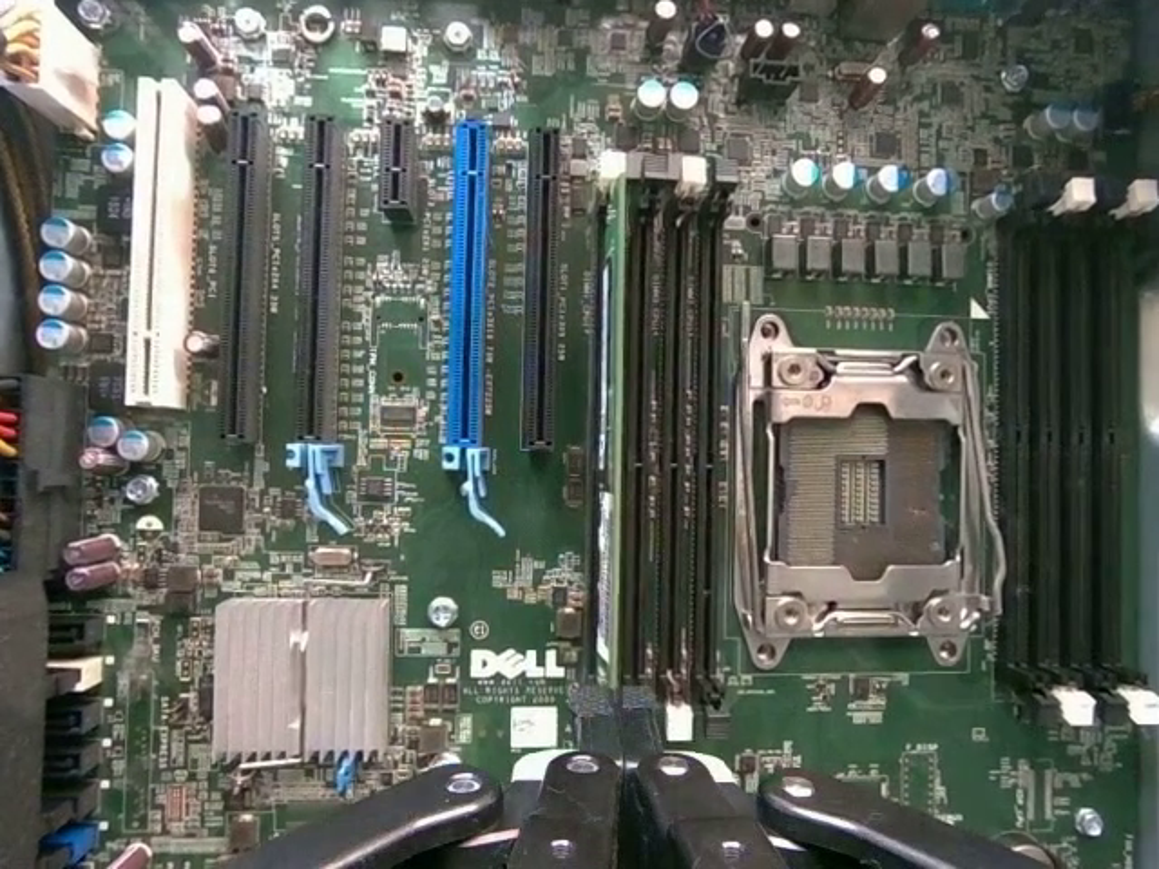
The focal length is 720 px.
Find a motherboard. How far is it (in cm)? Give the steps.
Location: (536, 357)
Edge pixels: (84, 434), (1136, 434)
Size in the image = 1136 − 84 = 1052 px
Actual size ≈ 30.5 cm
Depth = focal length × actual size ÷ size in the image = 720 × 30.5 ÷ 1052 = 20.9 cm
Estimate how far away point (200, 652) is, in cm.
19.4
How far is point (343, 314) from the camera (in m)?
0.201
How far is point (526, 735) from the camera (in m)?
0.201
